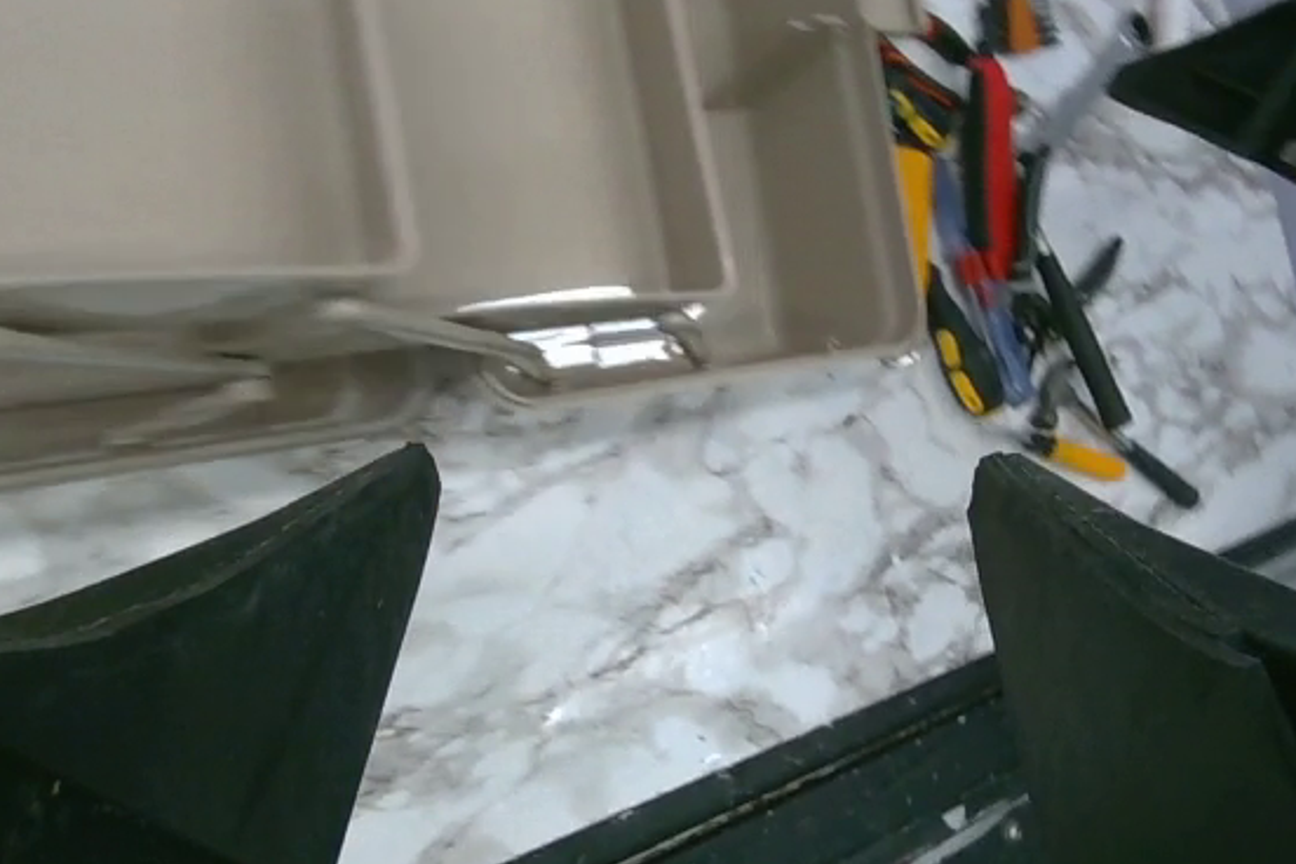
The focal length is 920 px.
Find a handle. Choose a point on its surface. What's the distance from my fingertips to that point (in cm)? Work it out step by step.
Where the fingertips would meet: pixel (706, 477), depth: about 14.9 cm
Handle: pixel (1071, 320), depth: about 60.8 cm
Ahead = object depth - fingertip depth = 60.8 - 14.9 = 45.9 cm
Right of the fingertips: about 22.2 cm
Down from the fingertips: about -4.6 cm
Total distance = sqrt(ahead^2 + right^2 + down^2) = sqrt(45.9^2 + 22.2^2 + (-4.6)^2) = 51.2 cm
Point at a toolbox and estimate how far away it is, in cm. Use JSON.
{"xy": [482, 73], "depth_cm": 32.3}
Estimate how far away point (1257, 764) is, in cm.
6.7
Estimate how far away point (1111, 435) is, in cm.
63.7
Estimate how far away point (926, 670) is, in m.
0.541
